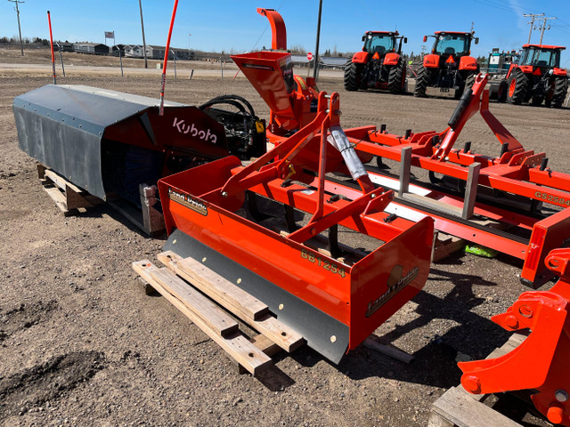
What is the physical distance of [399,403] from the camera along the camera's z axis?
2660mm

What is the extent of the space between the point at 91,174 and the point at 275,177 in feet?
6.30

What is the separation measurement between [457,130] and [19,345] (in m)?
4.70

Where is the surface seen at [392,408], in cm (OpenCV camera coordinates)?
(63, 115, 262)

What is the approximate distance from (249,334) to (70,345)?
1.22m

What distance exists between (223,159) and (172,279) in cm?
139

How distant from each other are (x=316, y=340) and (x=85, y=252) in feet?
8.69

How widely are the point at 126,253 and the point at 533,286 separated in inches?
138

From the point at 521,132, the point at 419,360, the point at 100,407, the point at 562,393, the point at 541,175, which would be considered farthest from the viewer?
the point at 521,132

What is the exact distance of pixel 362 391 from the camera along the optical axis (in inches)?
108

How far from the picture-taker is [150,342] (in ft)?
10.2

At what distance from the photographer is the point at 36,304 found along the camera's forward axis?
348 cm

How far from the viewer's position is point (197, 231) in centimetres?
382

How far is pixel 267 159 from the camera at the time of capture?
3.81m

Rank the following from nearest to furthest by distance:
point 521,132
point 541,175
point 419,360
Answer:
point 419,360 < point 541,175 < point 521,132

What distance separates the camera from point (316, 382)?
2.81m

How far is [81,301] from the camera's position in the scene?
3.57 metres

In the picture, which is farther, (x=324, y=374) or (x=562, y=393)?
(x=324, y=374)

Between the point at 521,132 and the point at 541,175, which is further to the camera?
the point at 521,132

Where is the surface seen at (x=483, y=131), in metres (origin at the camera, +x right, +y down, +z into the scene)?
(5.16, -2.15, 11.60)

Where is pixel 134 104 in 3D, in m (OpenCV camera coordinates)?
(-1.62, -1.17, 4.79)

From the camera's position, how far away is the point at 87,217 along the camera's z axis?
5168mm

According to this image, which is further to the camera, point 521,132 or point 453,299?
point 521,132
